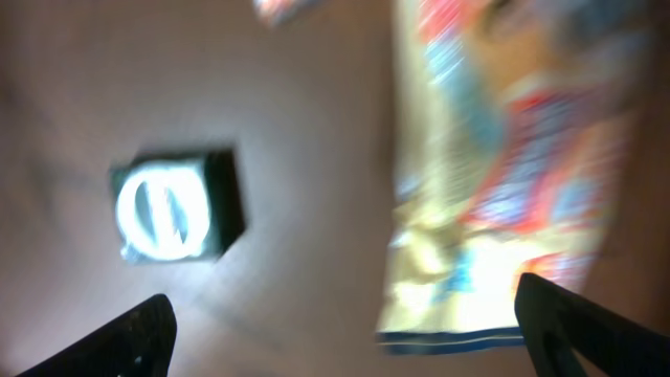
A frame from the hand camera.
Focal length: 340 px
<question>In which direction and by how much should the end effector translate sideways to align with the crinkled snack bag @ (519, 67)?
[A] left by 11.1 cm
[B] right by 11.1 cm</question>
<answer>B</answer>
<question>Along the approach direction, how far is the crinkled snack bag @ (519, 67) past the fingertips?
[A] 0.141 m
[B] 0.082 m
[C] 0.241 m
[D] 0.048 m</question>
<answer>A</answer>
